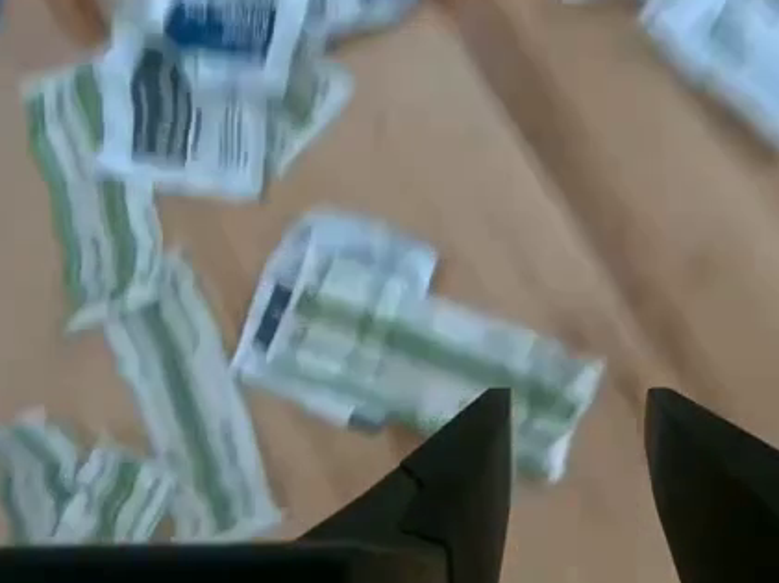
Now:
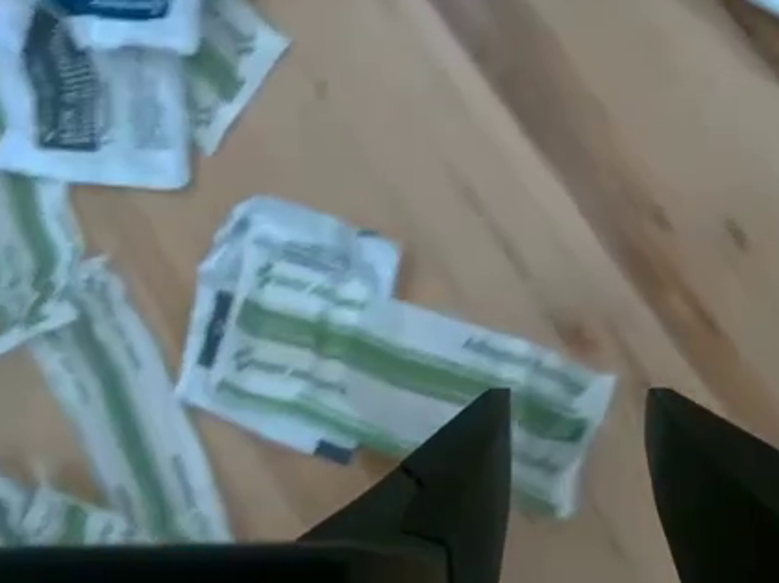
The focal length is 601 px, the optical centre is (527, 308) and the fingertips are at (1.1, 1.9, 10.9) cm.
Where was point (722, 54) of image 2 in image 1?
[693, 134]
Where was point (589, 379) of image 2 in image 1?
[582, 367]
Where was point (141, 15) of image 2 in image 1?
[241, 63]
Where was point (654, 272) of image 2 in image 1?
[638, 288]
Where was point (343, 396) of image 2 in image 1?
[377, 377]
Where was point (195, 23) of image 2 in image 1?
[286, 73]
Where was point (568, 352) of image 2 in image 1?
[567, 346]
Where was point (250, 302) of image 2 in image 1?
[307, 296]
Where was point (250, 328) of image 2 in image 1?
[304, 317]
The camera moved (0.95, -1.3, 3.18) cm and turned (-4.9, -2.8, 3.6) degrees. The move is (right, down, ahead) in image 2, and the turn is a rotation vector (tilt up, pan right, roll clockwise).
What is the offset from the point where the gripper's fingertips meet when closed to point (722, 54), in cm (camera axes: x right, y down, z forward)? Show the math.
In image 1: (693, 134)
Lens distortion: small
With the camera's turn undone = (693, 134) rotated by (4.9, 2.8, -3.6) degrees = (717, 62)
Disparity in y = 62 - 54 = 8 px, too small to triangulate
Estimated depth: about 11.0 cm
Right of the camera = (x - centre x) * depth / focal length = (722 - 527) * 11.0 / 601 = 3.6 cm
Down from the camera = (y - centre y) * depth / focal length = (54 - 308) * 11.0 / 601 = -4.6 cm
Offset = (right, down, depth) - fingertips = (3.6, -4.6, 11.0) - (1.1, 1.9, 10.9) = (2.5, -6.5, 0.1) cm
Between the fingers? no
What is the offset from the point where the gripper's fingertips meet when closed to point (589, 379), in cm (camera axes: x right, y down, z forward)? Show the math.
In image 1: (582, 367)
Lens distortion: small
With the camera's turn undone = (582, 367) rotated by (4.9, 2.8, -3.6) degrees = (613, 311)
Disparity in y = 311 - 379 = -68 px
Pixels from centre = 311 - 308 = 3 px
Depth = (focal length * move down - pixels from centre * move ahead) / disparity = (601 * (-1.3) - 3 * 3.18) / (-68) = (-781.3 - 9.54) / (-68) = -790.84 / (-68) = 11.6 cm
Right of the camera = (x - centre x) * depth / focal length = (589 - 527) * 11.6 / 601 = 1.2 cm
Down from the camera = (y - centre y) * depth / focal length = (379 - 308) * 11.6 / 601 = 1.4 cm
Offset = (right, down, depth) - fingertips = (1.2, 1.4, 11.6) - (1.1, 1.9, 10.9) = (0.1, -0.5, 0.7) cm
Between the fingers? maybe
